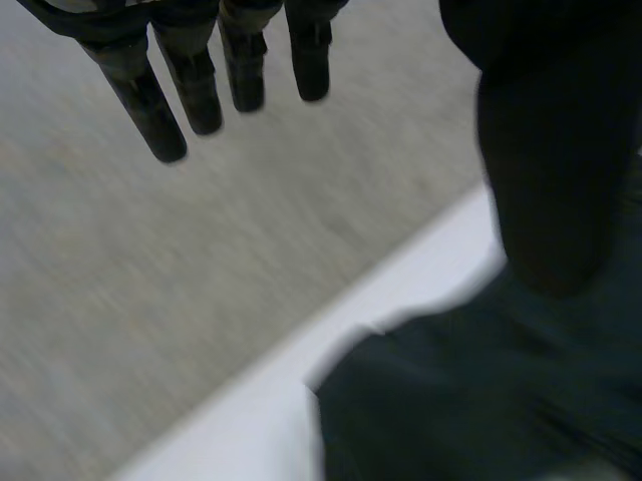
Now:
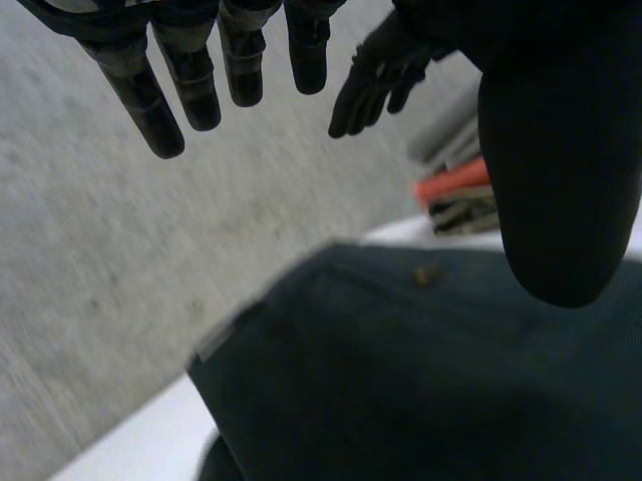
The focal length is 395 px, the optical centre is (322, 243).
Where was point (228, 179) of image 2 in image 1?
[442, 70]
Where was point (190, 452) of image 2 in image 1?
[459, 274]
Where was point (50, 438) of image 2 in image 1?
[338, 271]
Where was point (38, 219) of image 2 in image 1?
[315, 117]
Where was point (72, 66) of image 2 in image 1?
out of view
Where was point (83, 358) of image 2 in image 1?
[351, 219]
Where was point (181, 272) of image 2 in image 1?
[409, 155]
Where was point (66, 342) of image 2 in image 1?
[340, 208]
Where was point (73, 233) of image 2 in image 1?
[336, 127]
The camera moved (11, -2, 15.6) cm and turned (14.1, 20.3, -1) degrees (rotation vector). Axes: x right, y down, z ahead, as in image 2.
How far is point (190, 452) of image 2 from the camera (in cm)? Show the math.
In image 1: (459, 274)
Lens distortion: small
With the camera's turn undone = (459, 274) rotated by (-14.1, -20.3, 1) degrees = (315, 373)
Shift in x = 315 − 190 = 125 px
Pixels from centre = 315 − 322 = -7 px
Depth = (focal length × move right − pixels from centre × move ahead) / shift = (395 × 11 − (-7) × 15.6) / 125 = (4345 − (-109.2)) / 125 = 4454.2 / 125 = 35.6 cm
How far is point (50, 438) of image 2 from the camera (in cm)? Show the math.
In image 1: (338, 271)
Lens distortion: small
With the camera's turn undone = (338, 271) rotated by (-14.1, -20.3, 1) degrees = (189, 377)
Shift in x = 189 − 50 = 139 px
Pixels from centre = 189 − 322 = -133 px
Depth = (focal length × move right − pixels from centre × move ahead) / shift = (395 × 11 − (-133) × 15.6) / 139 = (4345 − (-2074.8)) / 139 = 6419.8 / 139 = 46.2 cm
